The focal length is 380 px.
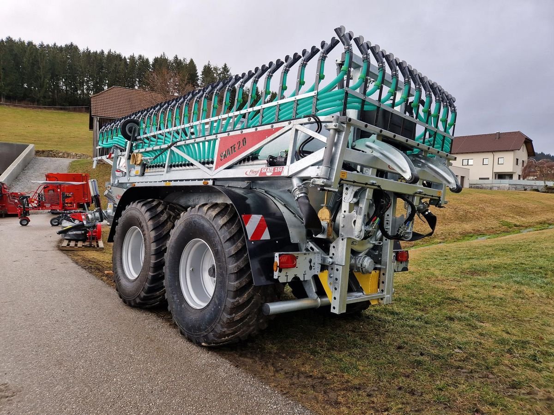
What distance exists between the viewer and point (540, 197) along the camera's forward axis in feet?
94.6

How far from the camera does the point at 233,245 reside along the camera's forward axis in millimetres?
3164

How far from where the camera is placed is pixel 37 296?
16.2 feet

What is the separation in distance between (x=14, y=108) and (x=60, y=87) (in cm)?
1022

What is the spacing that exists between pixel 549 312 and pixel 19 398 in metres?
5.63

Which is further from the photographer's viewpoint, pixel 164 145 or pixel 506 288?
pixel 506 288

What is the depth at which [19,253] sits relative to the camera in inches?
322

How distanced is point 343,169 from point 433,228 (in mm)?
1540

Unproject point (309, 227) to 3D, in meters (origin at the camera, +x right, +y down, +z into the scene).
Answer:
(0.25, 0.15, 2.94)

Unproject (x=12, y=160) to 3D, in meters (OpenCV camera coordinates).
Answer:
(-19.52, -3.46, 28.36)

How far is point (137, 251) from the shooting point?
5.02 metres

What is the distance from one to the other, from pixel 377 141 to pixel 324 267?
1.14 m

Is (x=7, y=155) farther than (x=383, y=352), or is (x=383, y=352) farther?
(x=7, y=155)

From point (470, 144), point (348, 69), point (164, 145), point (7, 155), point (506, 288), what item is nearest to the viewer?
point (348, 69)

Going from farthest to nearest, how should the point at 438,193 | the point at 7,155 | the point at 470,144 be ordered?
the point at 470,144 > the point at 7,155 > the point at 438,193

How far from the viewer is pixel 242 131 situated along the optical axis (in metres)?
3.62

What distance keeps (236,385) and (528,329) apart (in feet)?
11.0

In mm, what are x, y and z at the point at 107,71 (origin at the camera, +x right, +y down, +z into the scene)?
(-31344, -25186, 71250)

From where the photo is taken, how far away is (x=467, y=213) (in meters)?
17.7

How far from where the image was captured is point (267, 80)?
3.69m

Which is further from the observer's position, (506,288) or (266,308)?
(506,288)

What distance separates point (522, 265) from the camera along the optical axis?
750cm

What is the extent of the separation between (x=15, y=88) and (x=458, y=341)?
7712 cm
